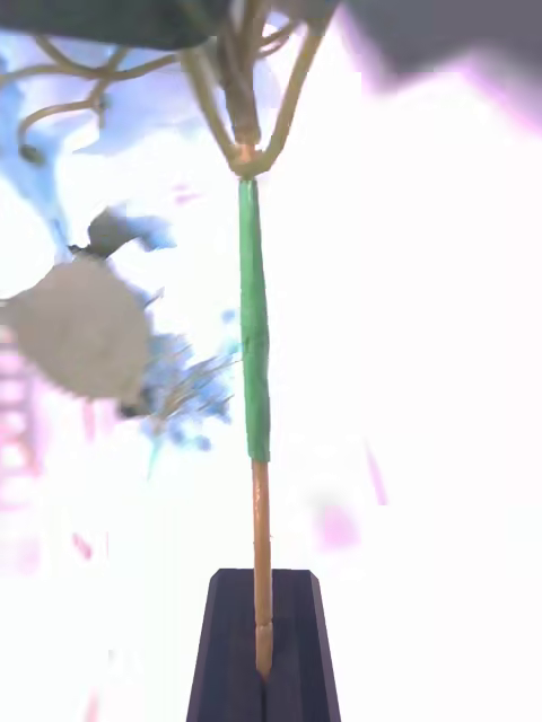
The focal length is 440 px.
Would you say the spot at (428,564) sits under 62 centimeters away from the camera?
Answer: Yes.
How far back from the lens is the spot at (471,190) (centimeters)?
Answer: About 36.3 centimeters.
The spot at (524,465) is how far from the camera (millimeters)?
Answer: 313 millimeters.
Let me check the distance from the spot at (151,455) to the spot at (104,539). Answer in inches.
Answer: It comes to 2.8 inches.
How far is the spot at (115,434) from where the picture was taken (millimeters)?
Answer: Approximately 353 millimeters.
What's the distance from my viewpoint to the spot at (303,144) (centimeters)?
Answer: 39.7 centimeters.
